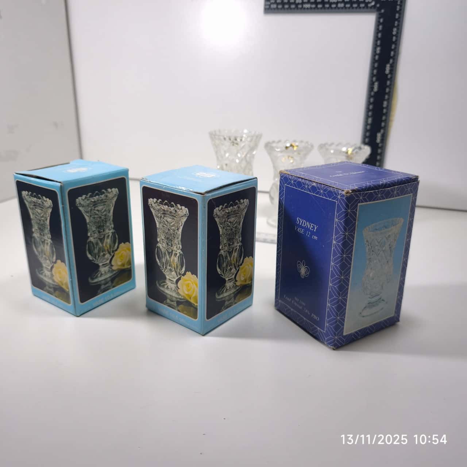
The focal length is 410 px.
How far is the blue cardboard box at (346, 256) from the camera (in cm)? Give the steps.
Endpoints: (339, 162), (339, 347)
Physical span ≈ 14.9 cm
Apparent span = 347 - 162 = 185 px
Distance = focal length · physical span / apparent span = 410 · 14.9 / 185 = 33.0 cm
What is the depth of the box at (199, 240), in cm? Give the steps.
Endpoints: (201, 166), (201, 335)
Physical span ≈ 14.1 cm
Apparent span = 335 - 166 = 169 px
Distance = focal length · physical span / apparent span = 410 · 14.1 / 169 = 34.2 cm
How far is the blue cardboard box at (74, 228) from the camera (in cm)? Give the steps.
Endpoints: (74, 160), (75, 316)
Physical span ≈ 13.8 cm
Apparent span = √((75 - 74)² + (316 - 160)²) = 156 px
Distance = focal length · physical span / apparent span = 410 · 13.8 / 156 = 36.3 cm
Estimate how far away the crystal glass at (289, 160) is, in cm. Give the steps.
Endpoints: (307, 141), (268, 224)
Physical span ≈ 12.8 cm
Apparent span = √((307 - 268)² + (224 - 141)²) = 92 px
Distance = focal length · physical span / apparent span = 410 · 12.8 / 92 = 57.0 cm
